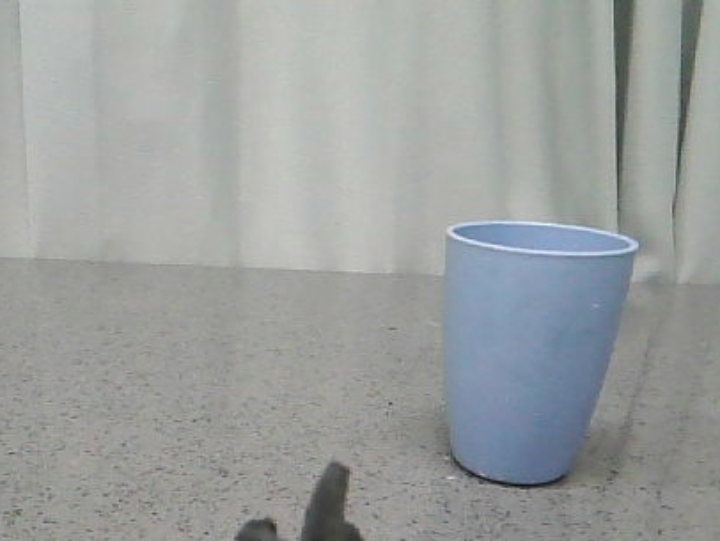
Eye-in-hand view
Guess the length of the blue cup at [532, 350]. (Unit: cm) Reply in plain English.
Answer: A ruler laid along the blue cup at [532, 350] would read about 12.4 cm.
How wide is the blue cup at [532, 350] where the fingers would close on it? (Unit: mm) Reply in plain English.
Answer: Measured across, the blue cup at [532, 350] comes to 69 mm.
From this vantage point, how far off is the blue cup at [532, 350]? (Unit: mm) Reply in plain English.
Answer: The range from the camera to the blue cup at [532, 350] is 354 mm.
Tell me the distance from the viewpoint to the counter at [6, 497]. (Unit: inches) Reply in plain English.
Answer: In camera coordinates, the counter at [6, 497] has a depth of 14.0 in.
